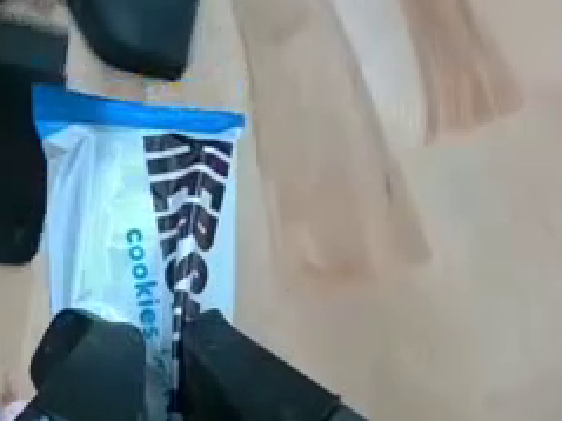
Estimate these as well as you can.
farther target (the spot at (306, 248), the blue-and-white candy bar at pixel (142, 212)) ... The spot at (306, 248)
distance between the blue-and-white candy bar at pixel (142, 212) and the spot at (480, 135) ... 0.16 metres
the spot at (161, 349) depth ... 0.10 metres
viewer distance to the spot at (290, 323) ... 0.22 metres
the spot at (304, 349) camera depth ... 0.21 metres
further back: the spot at (384, 85) or the spot at (370, 297) ... The spot at (384, 85)
